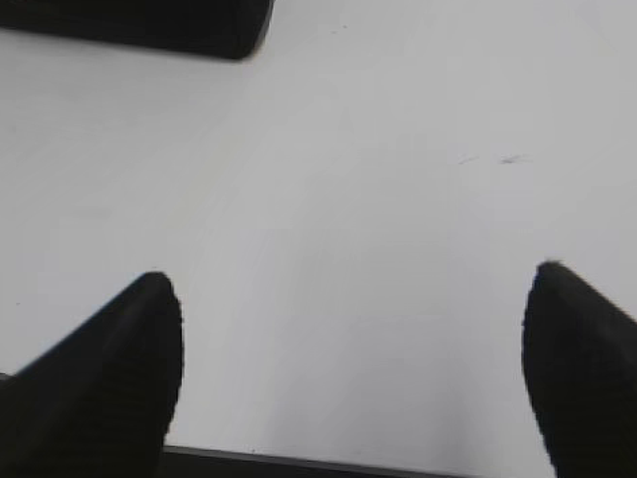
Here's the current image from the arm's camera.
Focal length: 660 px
Let me check the distance from the surface at [387, 131] to the surface at [295, 46]. [mm] Digits only.
85
Tell me how far into the scene the surface at [38, 420] sits, measured from the camera. [mm] Digits only.
78
how far past the surface at [377, 337] is the surface at [148, 67], depth-wise
[mm] Digits only.
76
Tell me the distance from the viewpoint to the surface at [295, 46]. [mm] Digits only.
413
Need depth of the surface at [287, 298] from the camera. [mm] Digits only.
337
